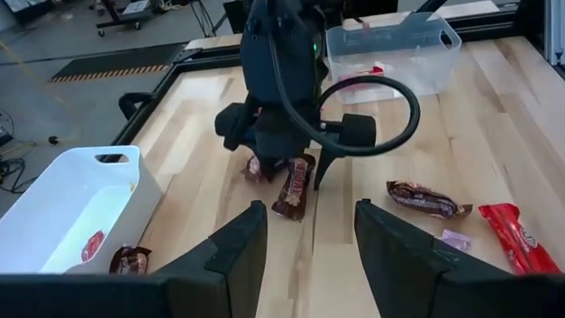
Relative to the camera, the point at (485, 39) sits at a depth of 56.0 cm.
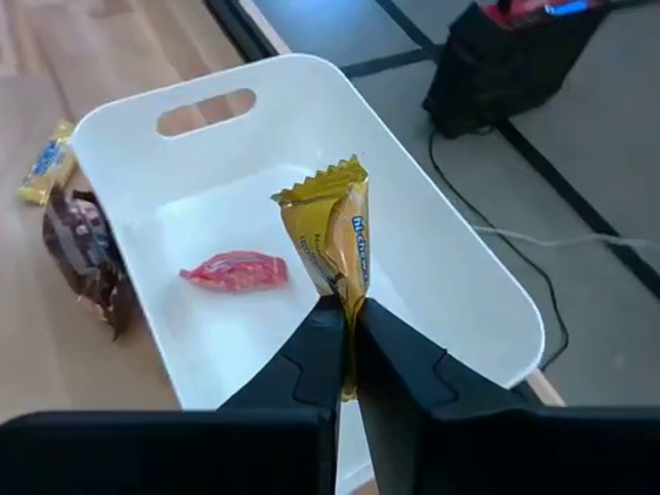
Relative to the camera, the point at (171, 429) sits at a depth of 3.3 cm.
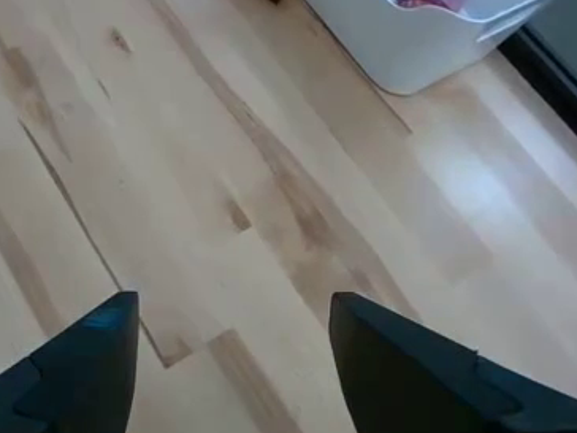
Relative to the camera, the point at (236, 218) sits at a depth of 30.3 cm.
